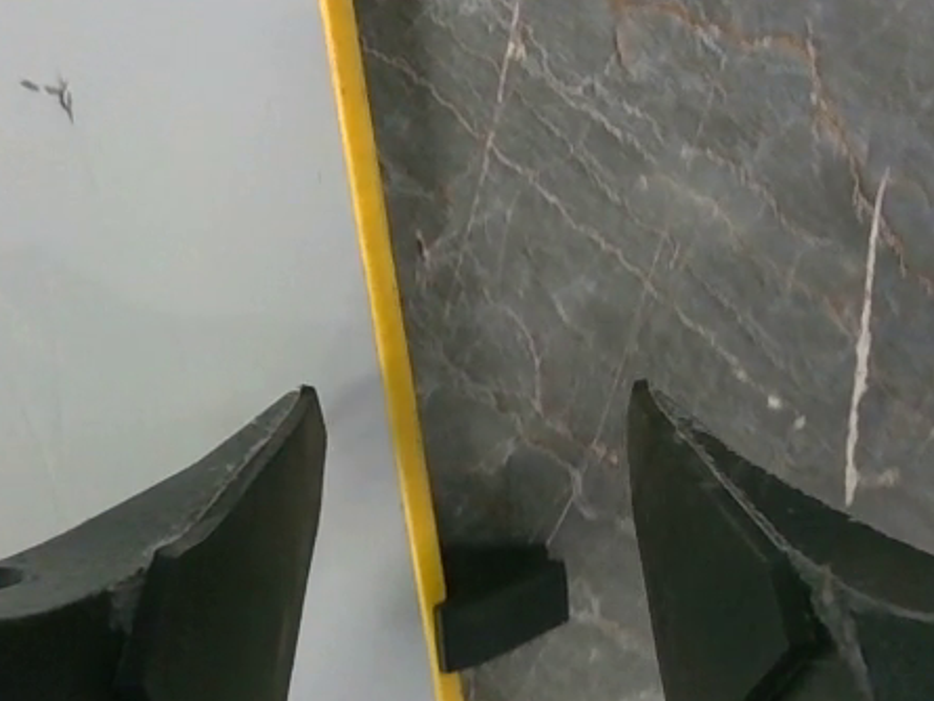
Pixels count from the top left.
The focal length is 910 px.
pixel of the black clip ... 504,603
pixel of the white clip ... No white clip visible.
